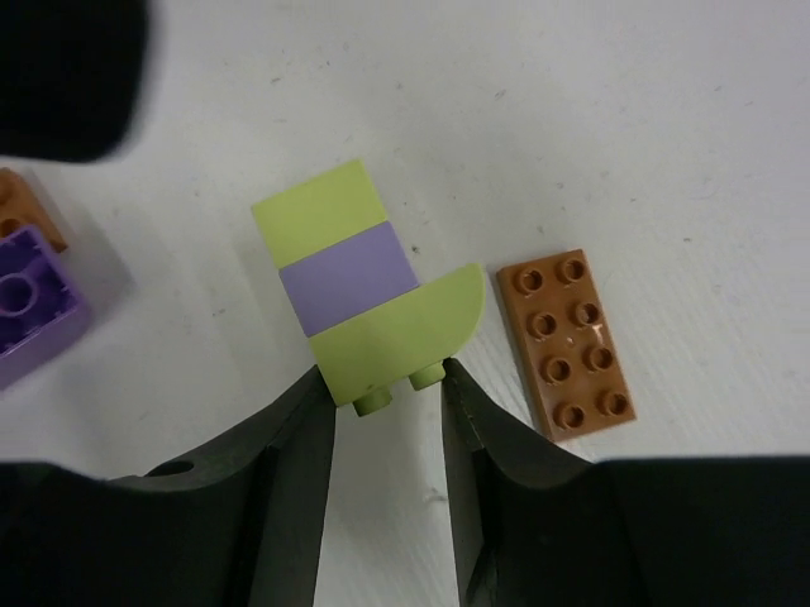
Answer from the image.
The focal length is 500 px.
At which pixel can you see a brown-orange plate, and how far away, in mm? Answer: [563, 342], 174mm
